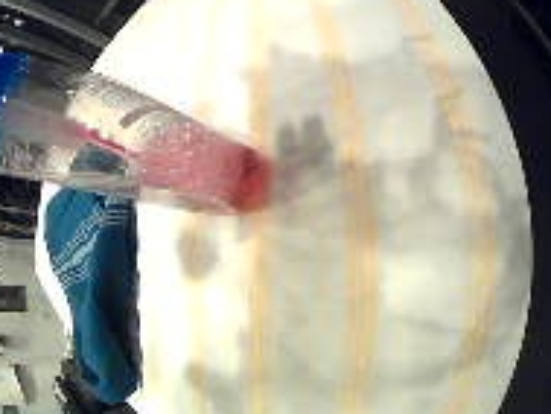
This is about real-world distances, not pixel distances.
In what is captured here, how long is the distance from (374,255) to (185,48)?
345mm

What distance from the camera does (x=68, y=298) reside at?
0.218 metres

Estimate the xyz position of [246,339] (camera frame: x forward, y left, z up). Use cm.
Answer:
(14.3, 1.9, -9.6)

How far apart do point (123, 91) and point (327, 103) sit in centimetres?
12.6

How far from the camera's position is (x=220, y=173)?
4.23 inches

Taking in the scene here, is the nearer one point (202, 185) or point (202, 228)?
point (202, 185)

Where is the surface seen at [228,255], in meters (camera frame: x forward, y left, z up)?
(0.161, 0.035, -0.036)

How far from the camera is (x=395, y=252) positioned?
112mm

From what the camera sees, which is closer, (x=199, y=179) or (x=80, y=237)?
(x=199, y=179)

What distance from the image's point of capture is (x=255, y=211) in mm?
154

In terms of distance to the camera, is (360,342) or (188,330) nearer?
(360,342)

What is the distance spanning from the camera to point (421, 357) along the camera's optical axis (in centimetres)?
9.4

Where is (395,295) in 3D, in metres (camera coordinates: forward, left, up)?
(0.108, -0.066, -0.048)

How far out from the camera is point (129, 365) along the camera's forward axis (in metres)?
0.182

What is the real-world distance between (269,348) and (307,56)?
0.222 metres

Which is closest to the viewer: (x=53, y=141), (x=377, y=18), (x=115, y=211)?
(x=53, y=141)

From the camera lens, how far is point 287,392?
0.401 feet

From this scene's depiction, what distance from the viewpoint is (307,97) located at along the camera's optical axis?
0.498 feet

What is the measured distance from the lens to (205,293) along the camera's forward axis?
0.166m

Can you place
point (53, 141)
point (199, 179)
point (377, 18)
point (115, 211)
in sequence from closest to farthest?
1. point (53, 141)
2. point (199, 179)
3. point (377, 18)
4. point (115, 211)

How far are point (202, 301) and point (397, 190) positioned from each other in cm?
16.3

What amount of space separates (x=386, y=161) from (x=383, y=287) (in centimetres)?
7.1

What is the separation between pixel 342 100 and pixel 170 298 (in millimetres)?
221
